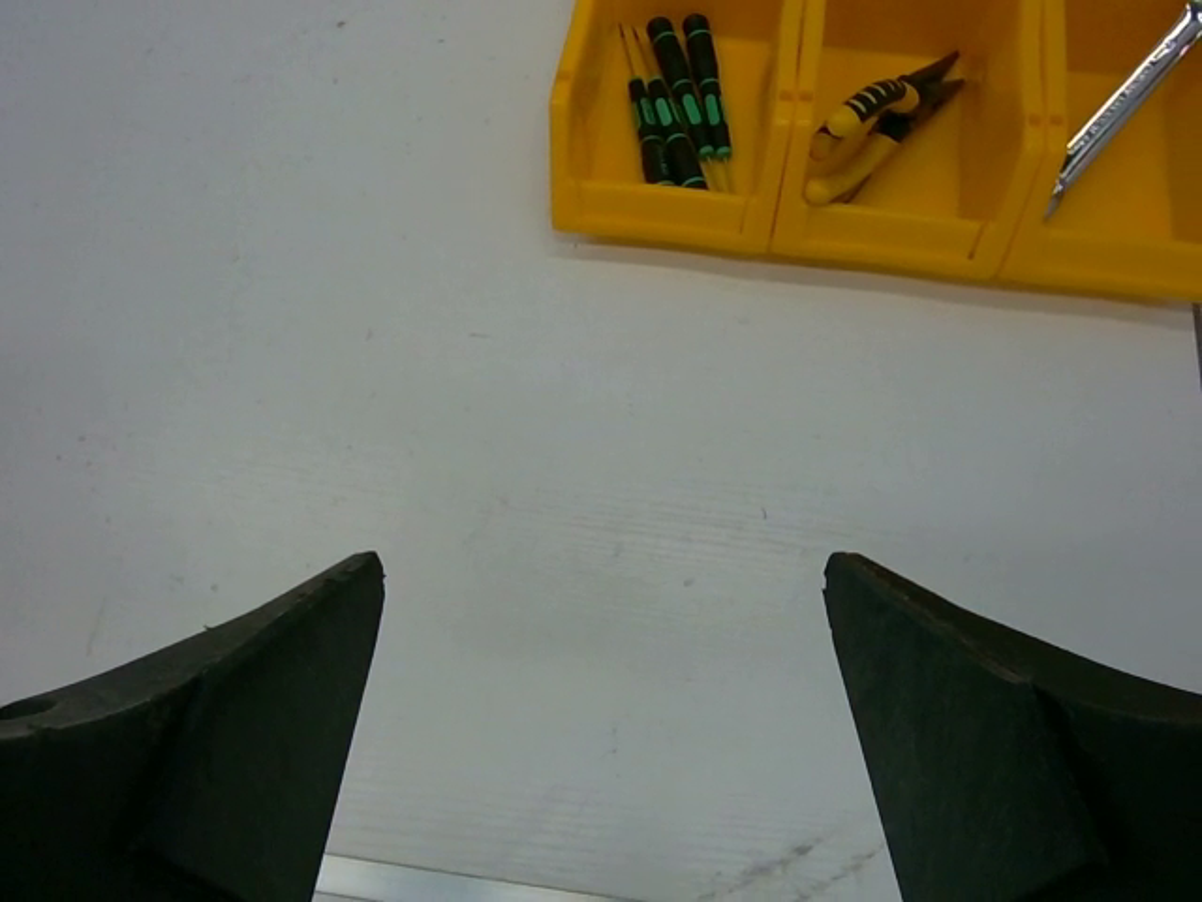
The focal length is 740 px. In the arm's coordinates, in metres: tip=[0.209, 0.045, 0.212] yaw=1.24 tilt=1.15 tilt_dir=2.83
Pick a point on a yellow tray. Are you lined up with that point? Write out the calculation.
Yellow tray: pixel (1017, 98)
Spot straight below the gripper: (627, 645)
Gap right in the picture ≈ 0.201 m
Gap up in the picture ≈ 0.257 m
Picture right, in the arm's axes = (cos(yaw), sin(yaw)) = (cos(1.24), sin(1.24)) = (0.325, 0.946)
Picture up, in the arm's axes = (-sin(yaw), cos(yaw)) = (-0.946, 0.325)
Move = gap right × picture right + gap up × picture up = 0.201 × (0.325, 0.946) + 0.257 × (-0.946, 0.325) = (-0.178, 0.274) m
New position = tip + move = (0.209, 0.045) + (-0.178, 0.274) = (0.031, 0.319) m
Distance to move = √((-0.178)² + 0.274²) = 0.327 m
Lined up (within 0.02 m)? 0.327 ≥ 0.02, so no
